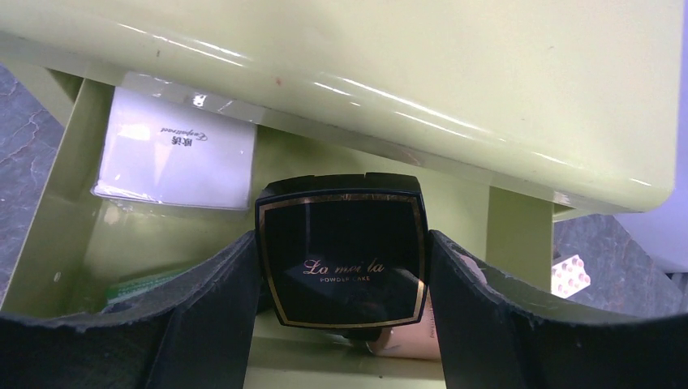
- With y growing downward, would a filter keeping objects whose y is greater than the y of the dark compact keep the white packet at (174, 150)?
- No
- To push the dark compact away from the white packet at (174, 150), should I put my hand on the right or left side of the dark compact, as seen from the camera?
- Left
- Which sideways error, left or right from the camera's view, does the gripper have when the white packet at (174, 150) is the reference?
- Right
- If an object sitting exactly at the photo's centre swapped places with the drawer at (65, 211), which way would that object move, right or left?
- Left
